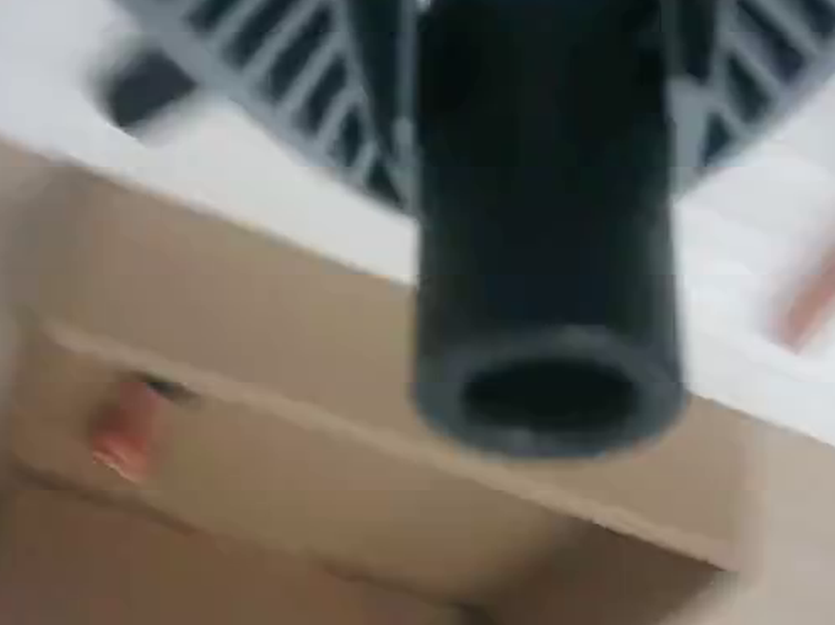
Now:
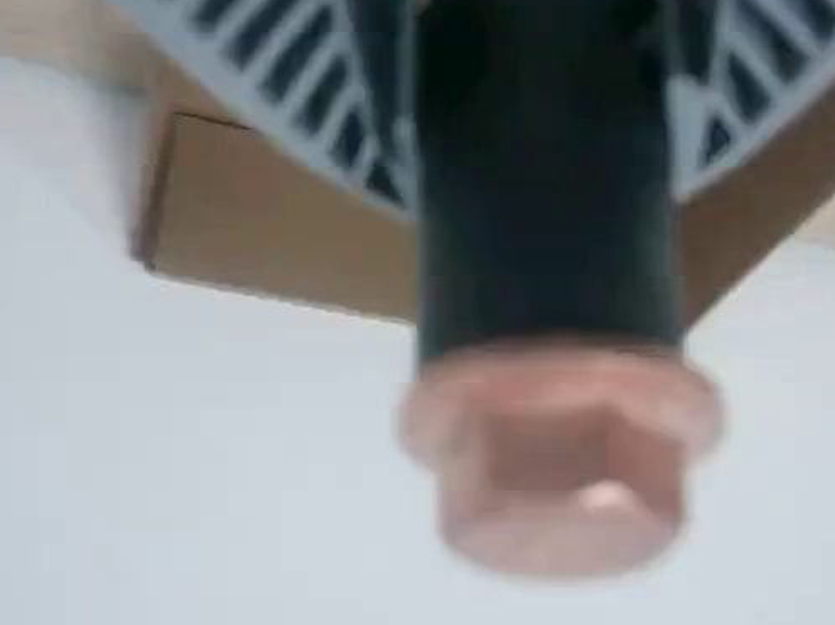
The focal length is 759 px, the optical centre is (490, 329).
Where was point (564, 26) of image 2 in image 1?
moved
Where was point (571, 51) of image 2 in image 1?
moved
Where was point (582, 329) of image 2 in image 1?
moved
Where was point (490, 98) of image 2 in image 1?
moved
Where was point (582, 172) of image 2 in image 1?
moved
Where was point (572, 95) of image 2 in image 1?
moved
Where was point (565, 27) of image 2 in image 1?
moved
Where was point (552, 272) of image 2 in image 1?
moved
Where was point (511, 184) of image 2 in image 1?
moved
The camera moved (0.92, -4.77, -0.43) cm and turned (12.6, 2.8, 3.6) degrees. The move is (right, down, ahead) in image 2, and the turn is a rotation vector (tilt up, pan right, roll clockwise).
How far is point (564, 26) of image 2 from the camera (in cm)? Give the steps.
Same point in image 1: it moved, so can't triangulate
Depth ≈ 11.3 cm
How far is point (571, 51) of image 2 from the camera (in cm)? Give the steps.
Same point in image 1: it moved, so can't triangulate
Depth ≈ 11.2 cm
